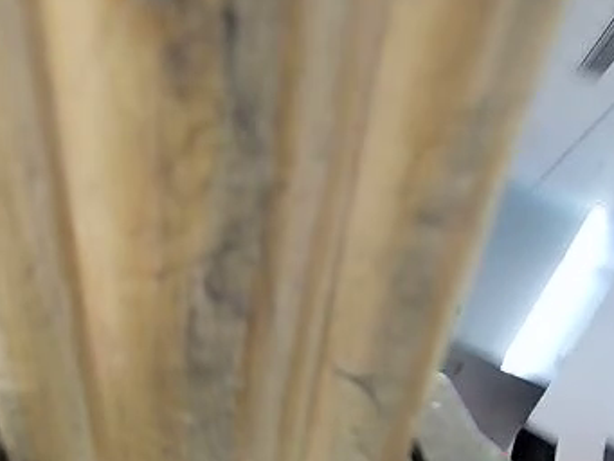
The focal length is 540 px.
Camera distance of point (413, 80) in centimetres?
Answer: It's roughly 4.5cm from the lens.
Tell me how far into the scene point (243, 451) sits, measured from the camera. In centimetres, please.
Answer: Close to 5.4cm.
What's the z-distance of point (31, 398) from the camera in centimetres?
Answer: It's roughly 5.0cm from the lens.
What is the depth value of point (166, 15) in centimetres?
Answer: It's about 4.0cm away.
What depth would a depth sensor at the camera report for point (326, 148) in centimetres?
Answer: 4.5cm from the camera.
